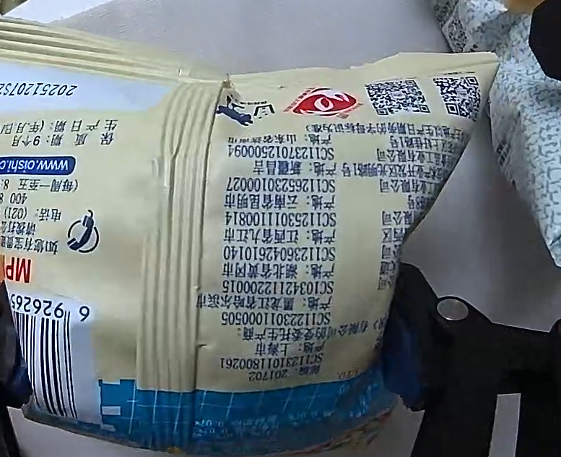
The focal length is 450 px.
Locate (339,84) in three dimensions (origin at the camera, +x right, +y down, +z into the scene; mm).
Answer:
(12, -28, 86)

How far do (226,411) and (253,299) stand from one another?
0.024 m

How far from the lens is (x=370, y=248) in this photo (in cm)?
7.9

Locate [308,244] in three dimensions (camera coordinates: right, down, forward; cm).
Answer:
(0.5, 0.3, 7.5)

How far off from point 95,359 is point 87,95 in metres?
0.049

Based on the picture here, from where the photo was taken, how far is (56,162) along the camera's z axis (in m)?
0.072

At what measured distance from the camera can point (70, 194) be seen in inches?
2.80

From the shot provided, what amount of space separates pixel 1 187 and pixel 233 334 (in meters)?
0.050

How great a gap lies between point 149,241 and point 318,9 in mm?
113

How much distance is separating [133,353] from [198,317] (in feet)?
0.044

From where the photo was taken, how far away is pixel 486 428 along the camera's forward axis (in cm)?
5.9

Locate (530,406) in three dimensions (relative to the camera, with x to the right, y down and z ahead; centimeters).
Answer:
(4.8, 3.7, 7.1)

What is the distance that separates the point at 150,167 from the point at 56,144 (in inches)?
0.75

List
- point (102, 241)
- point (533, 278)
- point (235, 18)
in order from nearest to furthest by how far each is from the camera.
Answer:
point (102, 241)
point (235, 18)
point (533, 278)

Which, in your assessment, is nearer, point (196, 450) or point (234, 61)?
point (196, 450)

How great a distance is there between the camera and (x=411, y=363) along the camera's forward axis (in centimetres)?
8.0

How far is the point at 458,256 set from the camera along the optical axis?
174 mm

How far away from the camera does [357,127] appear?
80 mm

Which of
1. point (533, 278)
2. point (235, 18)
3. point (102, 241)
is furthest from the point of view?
point (533, 278)

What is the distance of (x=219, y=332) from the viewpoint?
2.90 inches

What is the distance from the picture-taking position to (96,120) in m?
0.074

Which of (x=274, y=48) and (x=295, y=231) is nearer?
(x=295, y=231)
